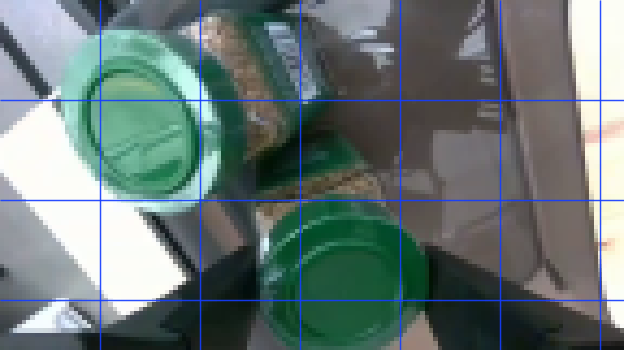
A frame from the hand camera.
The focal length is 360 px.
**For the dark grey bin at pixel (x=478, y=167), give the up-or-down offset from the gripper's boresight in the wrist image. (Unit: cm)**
1.2 cm up.

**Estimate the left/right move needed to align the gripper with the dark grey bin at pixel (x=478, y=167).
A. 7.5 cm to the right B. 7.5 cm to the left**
A. 7.5 cm to the right

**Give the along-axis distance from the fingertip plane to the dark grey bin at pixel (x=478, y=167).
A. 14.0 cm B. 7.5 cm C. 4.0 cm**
B. 7.5 cm

